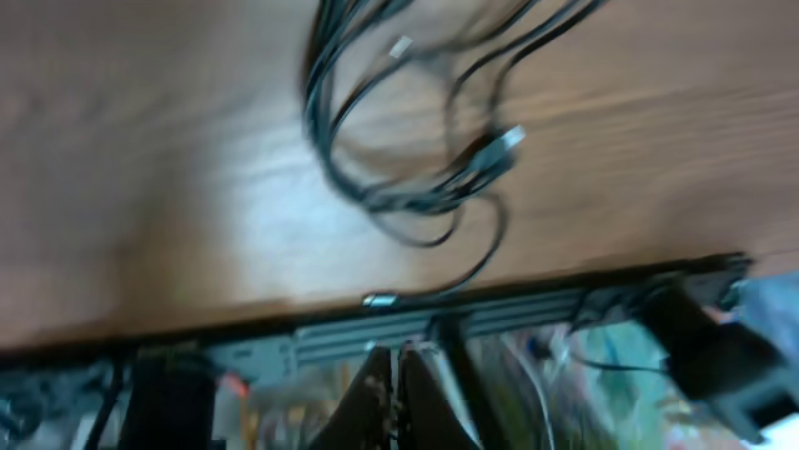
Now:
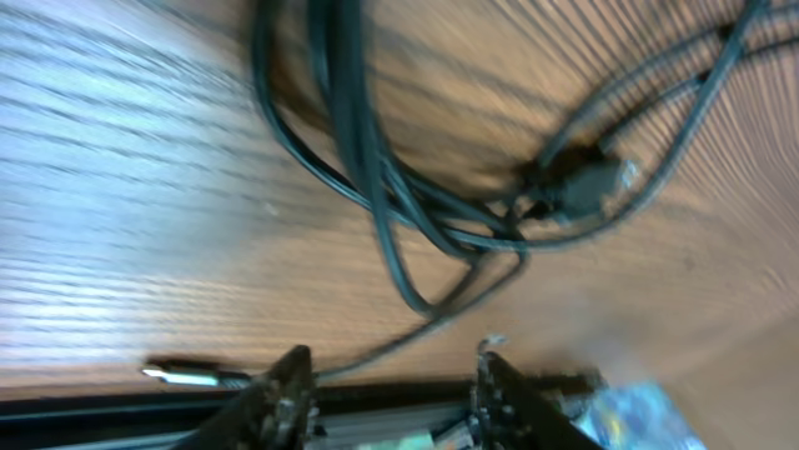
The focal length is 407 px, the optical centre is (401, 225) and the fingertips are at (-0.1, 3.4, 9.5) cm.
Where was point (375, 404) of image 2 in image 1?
[498, 298]
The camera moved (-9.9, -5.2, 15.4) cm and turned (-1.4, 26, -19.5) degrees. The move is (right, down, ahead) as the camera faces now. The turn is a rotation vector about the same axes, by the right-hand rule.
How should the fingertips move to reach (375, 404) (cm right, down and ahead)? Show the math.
In image 1: (498, 298)
Lens distortion: small
Without the rotation = (498, 298) rotated by (1.4, -26, 19.5) degrees = (285, 285)
Disparity in y = 285 − 404 = -119 px
Pixels from centre = 285 − 225 = 60 px
Depth = (focal length × move down − pixels from centre × move ahead) ÷ disparity = (407 × (-5.2) − 60 × 15.4) ÷ (-119) = (-2116.4 − 924) ÷ (-119) = -3040.4 ÷ (-119) = 25.5 cm
Right of the camera = (x − centre x) × depth ÷ focal length = (375 − 401) × 25.5 ÷ 407 = -1.6 cm
Down from the camera = (y − centre y) × depth ÷ focal length = (404 − 225) × 25.5 ÷ 407 = 11.2 cm
From the fingertips = (right, down, depth) − fingertips = (-1.6, 11.2, 25.5) − (-0.1, 3.4, 9.5) = (-1.5, 7.8, 16.0) cm
Would closing now pinch that exact spot? no
